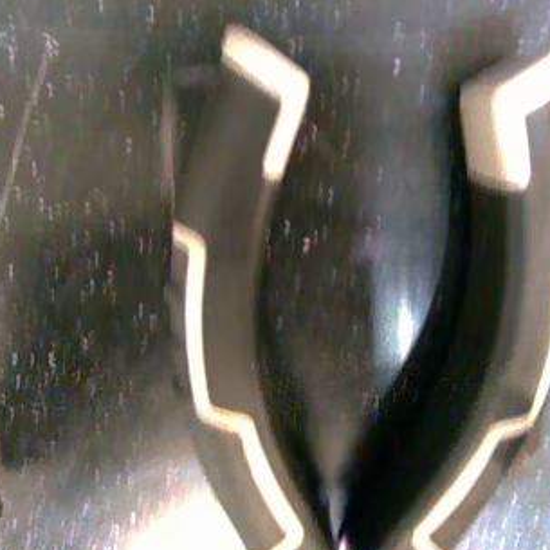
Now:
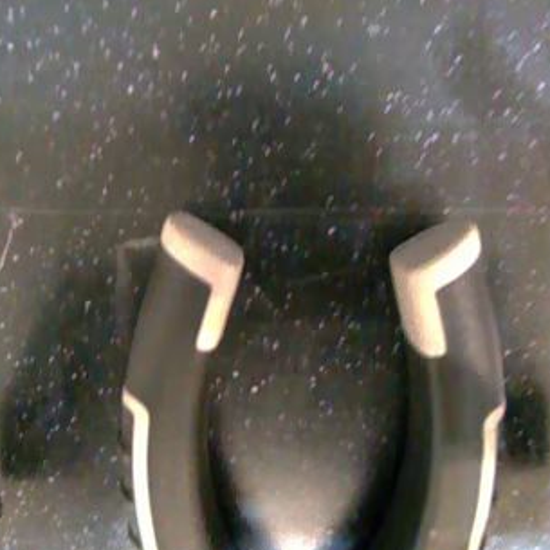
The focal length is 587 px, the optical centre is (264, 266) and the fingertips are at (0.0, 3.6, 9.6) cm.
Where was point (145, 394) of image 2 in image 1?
[202, 225]
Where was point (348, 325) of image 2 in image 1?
[409, 172]
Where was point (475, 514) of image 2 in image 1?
[546, 357]
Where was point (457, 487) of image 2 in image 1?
[532, 324]
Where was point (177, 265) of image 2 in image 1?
[241, 79]
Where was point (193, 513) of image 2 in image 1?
[249, 355]
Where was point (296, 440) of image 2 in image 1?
[348, 299]
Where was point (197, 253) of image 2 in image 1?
[263, 65]
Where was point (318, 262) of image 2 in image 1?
[381, 98]
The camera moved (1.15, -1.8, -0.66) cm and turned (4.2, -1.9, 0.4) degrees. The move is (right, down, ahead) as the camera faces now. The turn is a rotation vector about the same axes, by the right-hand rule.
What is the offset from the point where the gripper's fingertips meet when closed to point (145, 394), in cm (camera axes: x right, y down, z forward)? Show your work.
Same point in image 1: (202, 225)
Lens distortion: small
Corrected for the turn = (202, 225) rotated by (-4.2, 1.9, -0.4) degrees = (222, 269)
Parallax in y = 269 - 394 = -125 px
Pixels from centre = 269 - 266 = 3 px
Depth = (focal length * move down - pixels from centre * move ahead) / parallax = (587 * (-1.8) - 3 * (-0.66)) / (-125) = (-1056.6 - (-1.98)) / (-125) = -1054.62 / (-125) = 8.4 cm
Right of the camera = (x - centre x) * depth / focal length = (145 - 264) * 8.4 / 587 = -1.7 cm
Down from the camera = (y - centre y) * depth / focal length = (394 - 266) * 8.4 / 587 = 1.8 cm
Offset = (right, down, depth) - fingertips = (-1.7, 1.8, 8.4) - (0.0, 3.6, 9.6) = (-1.7, -1.8, -1.2) cm
Between the fingers? no
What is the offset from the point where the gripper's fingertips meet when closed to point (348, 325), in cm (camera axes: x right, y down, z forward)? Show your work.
Same point in image 1: (409, 172)
Lens distortion: small
Corrected for the turn = (409, 172) rotated by (-4.2, 1.9, -0.4) degrees = (428, 214)
Parallax in y = 214 - 325 = -111 px
Pixels from centre = 214 - 266 = -52 px
Depth = (focal length * move down - pixels from centre * move ahead) / parallax = (587 * (-1.8) - (-52) * (-0.66)) / (-111) = (-1056.6 - 34.32) / (-111) = -1090.92 / (-111) = 9.8 cm
Right of the camera = (x - centre x) * depth / focal length = (348 - 264) * 9.8 / 587 = 1.4 cm
Down from the camera = (y - centre y) * depth / focal length = (325 - 266) * 9.8 / 587 = 1.0 cm
Offset = (right, down, depth) - fingertips = (1.4, 1.0, 9.8) - (0.0, 3.6, 9.6) = (1.4, -2.6, 0.2) cm
Between the fingers? no
